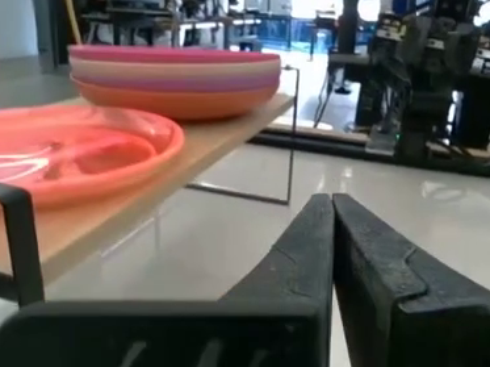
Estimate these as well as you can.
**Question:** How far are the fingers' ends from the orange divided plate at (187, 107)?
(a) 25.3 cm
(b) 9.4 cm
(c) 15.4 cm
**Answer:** (a) 25.3 cm

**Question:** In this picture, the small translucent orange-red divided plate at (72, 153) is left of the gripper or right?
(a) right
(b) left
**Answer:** (b) left

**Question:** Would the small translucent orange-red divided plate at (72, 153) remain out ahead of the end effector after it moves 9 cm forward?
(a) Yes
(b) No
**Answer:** (a) Yes

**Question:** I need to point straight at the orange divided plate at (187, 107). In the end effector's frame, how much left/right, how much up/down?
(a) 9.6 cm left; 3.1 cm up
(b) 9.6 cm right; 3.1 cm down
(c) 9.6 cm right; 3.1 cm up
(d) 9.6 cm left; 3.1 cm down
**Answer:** (d) 9.6 cm left; 3.1 cm down

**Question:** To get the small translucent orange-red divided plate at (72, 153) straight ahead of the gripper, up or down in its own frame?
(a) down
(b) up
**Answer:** (a) down

